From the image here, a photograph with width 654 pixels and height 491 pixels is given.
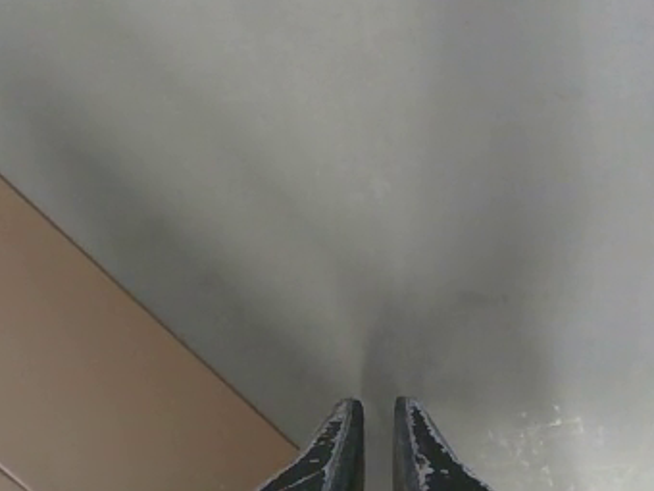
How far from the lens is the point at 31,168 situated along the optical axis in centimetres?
16.1

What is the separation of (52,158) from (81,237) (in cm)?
1.7

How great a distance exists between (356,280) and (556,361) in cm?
4.1

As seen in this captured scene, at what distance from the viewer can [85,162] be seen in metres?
0.16

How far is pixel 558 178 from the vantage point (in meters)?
0.13

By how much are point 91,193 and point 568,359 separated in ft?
0.33

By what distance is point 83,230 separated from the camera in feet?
0.53

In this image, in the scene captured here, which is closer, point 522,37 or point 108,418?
point 522,37

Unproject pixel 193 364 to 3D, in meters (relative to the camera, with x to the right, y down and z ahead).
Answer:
(-0.028, 0.026, 0.162)

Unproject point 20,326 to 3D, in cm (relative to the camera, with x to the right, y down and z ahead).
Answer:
(-5.6, 1.5, 14.2)

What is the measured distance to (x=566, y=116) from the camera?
122mm

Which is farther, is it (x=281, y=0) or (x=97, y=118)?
(x=97, y=118)

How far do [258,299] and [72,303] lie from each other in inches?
1.43

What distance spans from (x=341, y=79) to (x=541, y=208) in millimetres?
41

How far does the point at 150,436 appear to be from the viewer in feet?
0.47

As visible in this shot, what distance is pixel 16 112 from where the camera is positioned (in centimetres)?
15.8

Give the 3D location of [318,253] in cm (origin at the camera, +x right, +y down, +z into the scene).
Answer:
(-0.1, 0.2, 14.6)

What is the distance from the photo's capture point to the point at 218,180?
0.15 meters

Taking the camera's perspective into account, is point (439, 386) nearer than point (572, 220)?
No

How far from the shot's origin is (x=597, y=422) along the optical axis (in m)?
0.14

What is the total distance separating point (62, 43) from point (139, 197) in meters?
0.03
